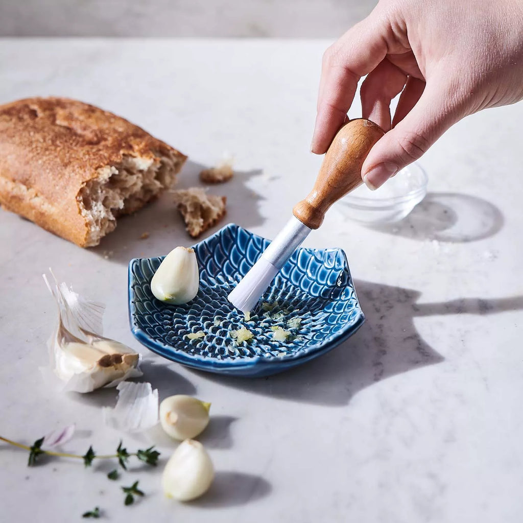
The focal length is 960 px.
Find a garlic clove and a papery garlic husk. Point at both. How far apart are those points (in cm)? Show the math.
Garlic clove: pixel (94, 364), depth ≈ 44.9 cm
Papery garlic husk: pixel (86, 346), depth ≈ 46.1 cm
Gap in the image plane ≈ 1.0 cm
Depth gap = 46.1 - 44.9 = 1.2 cm
Straight-line distance = √(gap in the image plane² + depth gap²) = √(1.0² + 1.2²) = 1.6 cm
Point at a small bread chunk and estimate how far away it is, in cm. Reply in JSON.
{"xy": [199, 209], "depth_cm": 58.9}
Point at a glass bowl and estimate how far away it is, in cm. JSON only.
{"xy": [386, 198], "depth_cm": 57.0}
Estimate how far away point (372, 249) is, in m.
0.564
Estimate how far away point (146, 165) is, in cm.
57.6
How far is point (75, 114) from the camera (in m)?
0.610
